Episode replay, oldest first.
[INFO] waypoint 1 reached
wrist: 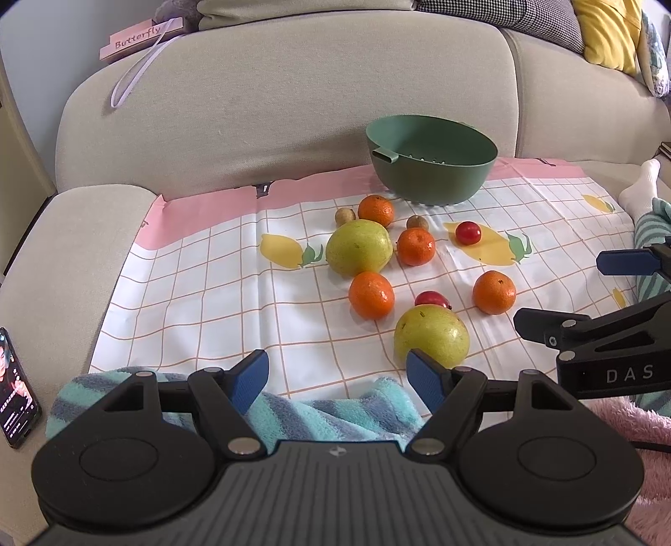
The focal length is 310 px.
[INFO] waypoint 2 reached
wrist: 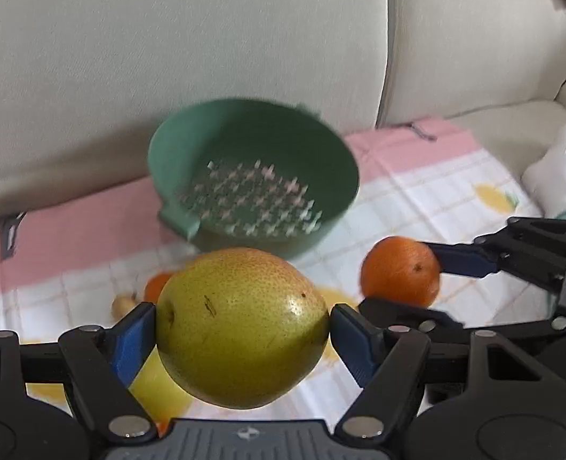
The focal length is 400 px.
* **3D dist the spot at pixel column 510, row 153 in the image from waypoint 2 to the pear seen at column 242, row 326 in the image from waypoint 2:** 645mm
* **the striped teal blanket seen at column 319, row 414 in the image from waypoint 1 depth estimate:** 226mm
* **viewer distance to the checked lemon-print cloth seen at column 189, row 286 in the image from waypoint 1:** 358mm
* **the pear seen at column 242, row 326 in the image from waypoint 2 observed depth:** 119mm
